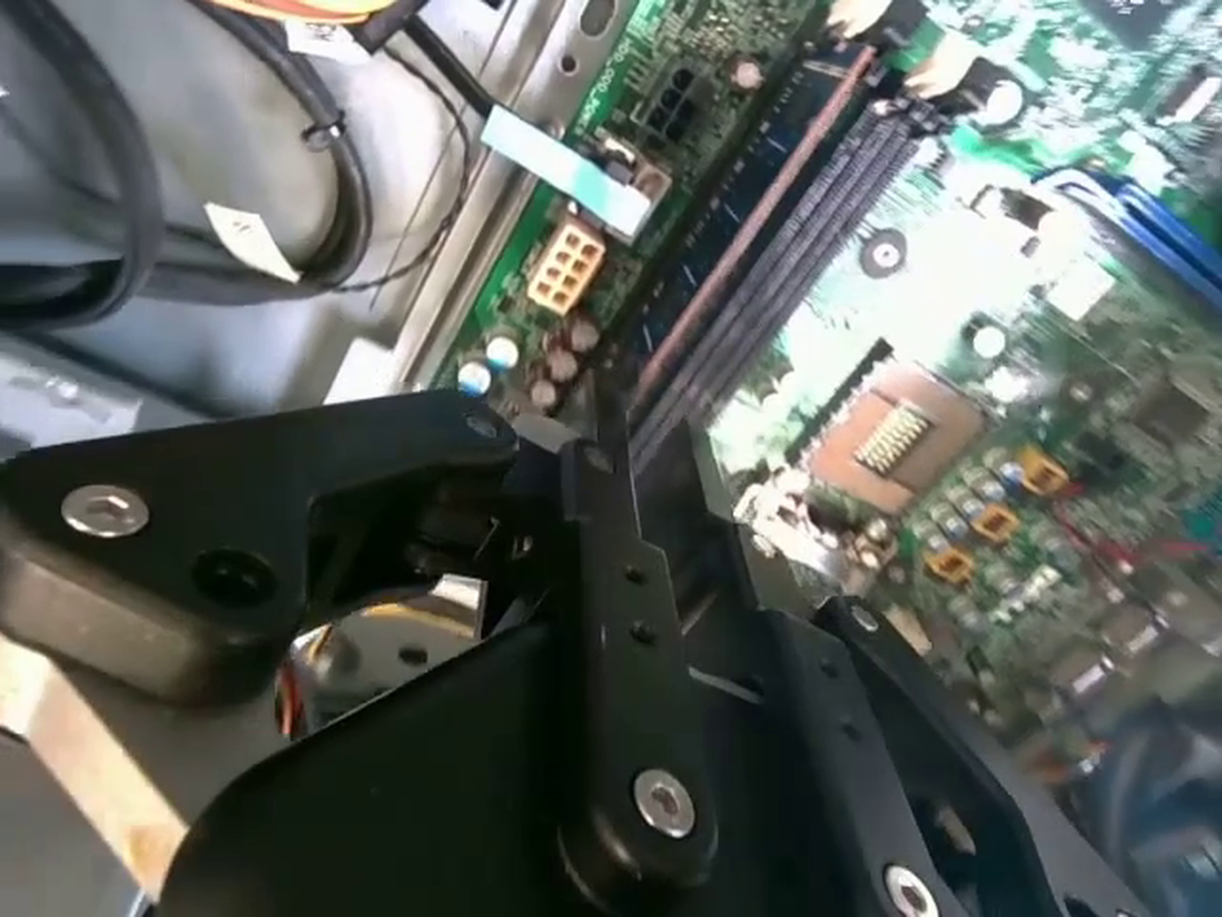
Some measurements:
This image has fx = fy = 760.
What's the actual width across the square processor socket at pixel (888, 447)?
1.6 in
